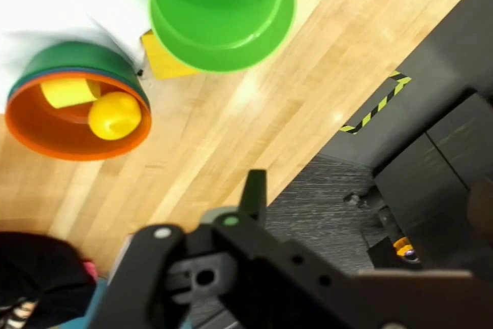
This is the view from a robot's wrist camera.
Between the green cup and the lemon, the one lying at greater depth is the lemon.
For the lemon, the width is 2.0 inches.
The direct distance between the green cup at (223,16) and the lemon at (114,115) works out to 6.5 inches.
